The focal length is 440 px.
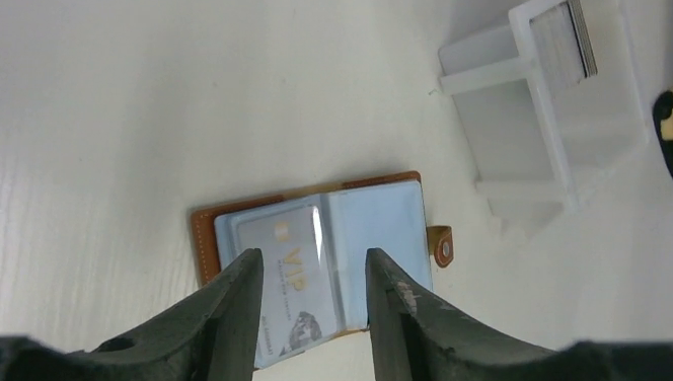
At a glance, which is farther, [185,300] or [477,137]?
[477,137]

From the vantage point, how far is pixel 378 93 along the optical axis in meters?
0.307

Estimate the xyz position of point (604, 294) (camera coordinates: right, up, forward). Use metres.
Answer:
(0.283, -0.110, 0.469)

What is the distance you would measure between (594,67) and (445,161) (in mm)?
117

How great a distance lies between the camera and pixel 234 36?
0.253m

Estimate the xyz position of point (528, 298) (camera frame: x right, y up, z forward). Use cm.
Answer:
(17.4, -9.9, 40.2)

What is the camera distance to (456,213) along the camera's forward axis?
349 mm

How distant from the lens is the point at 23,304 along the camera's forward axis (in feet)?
0.659

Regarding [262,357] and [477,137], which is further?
[477,137]

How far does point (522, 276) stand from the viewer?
0.396m

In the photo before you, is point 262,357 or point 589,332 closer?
point 262,357

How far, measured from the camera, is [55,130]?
20.7cm

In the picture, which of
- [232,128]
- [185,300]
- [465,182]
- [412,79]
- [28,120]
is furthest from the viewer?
[465,182]

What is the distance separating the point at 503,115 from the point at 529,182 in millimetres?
51

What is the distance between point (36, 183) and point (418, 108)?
24.4 centimetres

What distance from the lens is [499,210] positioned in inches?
14.26

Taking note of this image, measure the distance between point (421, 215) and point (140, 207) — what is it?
0.560 feet

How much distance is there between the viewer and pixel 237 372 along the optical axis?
9.9cm

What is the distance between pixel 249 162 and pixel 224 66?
0.057m

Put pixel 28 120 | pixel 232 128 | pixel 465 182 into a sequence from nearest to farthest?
pixel 28 120 → pixel 232 128 → pixel 465 182

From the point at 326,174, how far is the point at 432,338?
216 mm

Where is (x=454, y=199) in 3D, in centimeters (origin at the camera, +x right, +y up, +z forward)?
(9.2, -0.7, 34.8)

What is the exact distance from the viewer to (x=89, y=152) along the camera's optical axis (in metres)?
0.215
